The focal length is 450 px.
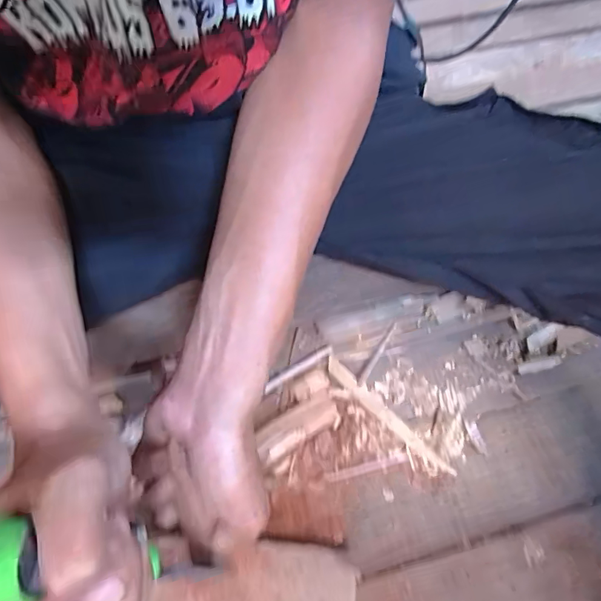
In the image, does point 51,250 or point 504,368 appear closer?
point 51,250

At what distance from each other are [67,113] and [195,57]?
118 mm

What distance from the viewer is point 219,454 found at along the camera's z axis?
0.274 metres

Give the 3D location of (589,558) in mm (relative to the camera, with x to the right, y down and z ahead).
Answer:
(259, 230, 405)

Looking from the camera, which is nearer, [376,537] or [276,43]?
[276,43]

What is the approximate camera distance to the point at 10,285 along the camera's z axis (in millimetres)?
269

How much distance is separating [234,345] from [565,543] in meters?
0.367

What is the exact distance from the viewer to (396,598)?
0.401m

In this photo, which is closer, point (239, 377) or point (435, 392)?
point (239, 377)

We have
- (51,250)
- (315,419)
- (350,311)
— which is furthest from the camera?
(350,311)

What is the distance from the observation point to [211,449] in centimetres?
27.4

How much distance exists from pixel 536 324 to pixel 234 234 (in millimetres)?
414

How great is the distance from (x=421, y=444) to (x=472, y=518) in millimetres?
79

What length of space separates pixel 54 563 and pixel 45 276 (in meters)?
0.175

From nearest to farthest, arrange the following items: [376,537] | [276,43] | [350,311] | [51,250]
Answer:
1. [276,43]
2. [51,250]
3. [376,537]
4. [350,311]

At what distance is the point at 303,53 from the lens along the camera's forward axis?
259mm

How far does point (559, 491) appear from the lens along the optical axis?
0.437 m

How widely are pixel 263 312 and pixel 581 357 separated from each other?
0.418 m

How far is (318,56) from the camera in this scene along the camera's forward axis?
257 mm

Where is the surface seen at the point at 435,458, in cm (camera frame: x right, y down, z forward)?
(13.8, 15.9, 45.9)

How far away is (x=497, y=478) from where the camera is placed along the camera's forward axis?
449mm

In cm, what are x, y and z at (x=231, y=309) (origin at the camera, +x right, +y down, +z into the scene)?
(-4.2, 0.5, 27.8)

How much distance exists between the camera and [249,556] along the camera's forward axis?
380mm
